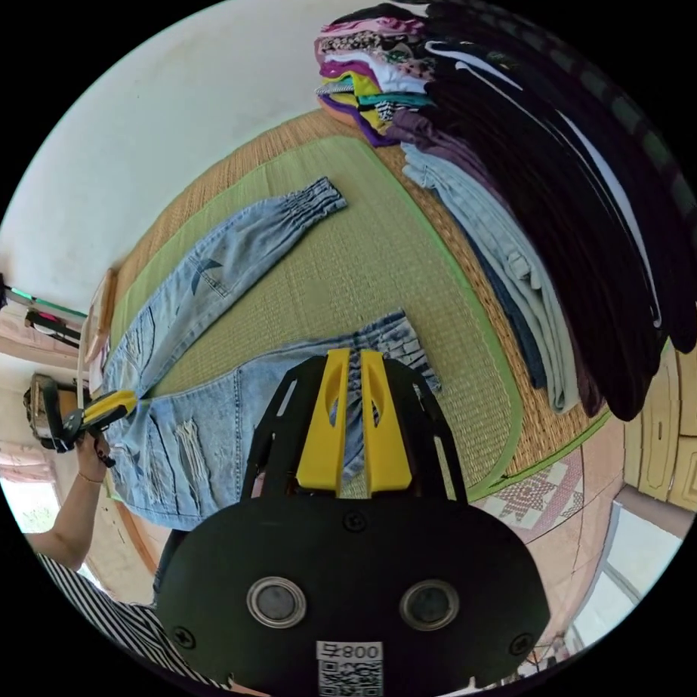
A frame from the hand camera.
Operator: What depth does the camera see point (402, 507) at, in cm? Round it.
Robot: Around 5cm.
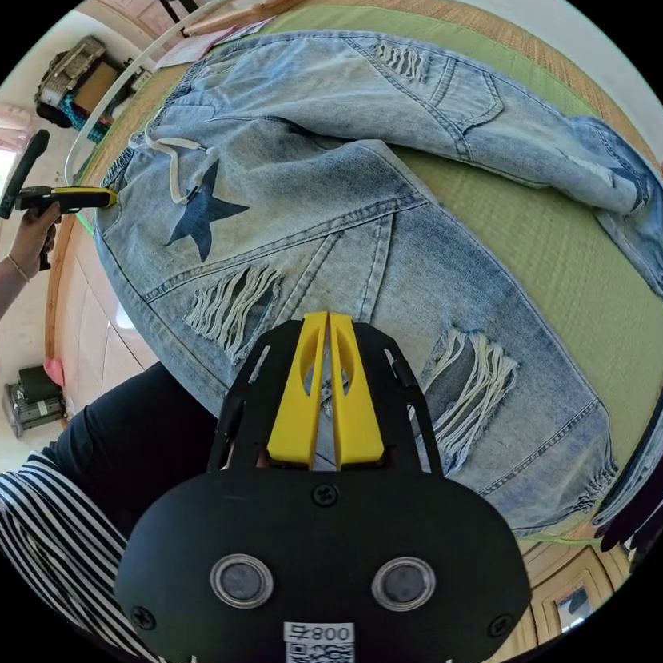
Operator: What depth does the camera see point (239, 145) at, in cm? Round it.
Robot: Around 15cm.
